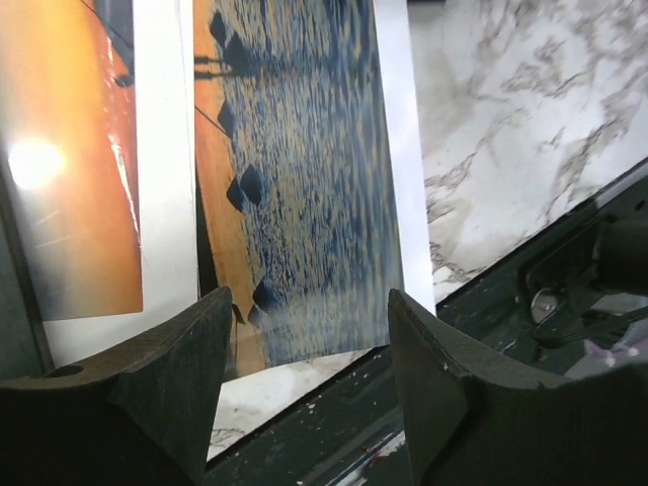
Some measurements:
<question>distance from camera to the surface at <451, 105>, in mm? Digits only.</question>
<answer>256</answer>
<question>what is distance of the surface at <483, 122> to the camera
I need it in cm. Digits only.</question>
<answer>27.0</answer>
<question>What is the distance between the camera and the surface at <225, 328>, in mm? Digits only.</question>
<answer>139</answer>
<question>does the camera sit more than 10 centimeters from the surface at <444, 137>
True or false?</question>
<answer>True</answer>
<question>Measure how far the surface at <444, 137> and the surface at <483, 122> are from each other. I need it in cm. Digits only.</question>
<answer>3.6</answer>
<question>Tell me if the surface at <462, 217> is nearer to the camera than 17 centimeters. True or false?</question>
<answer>False</answer>
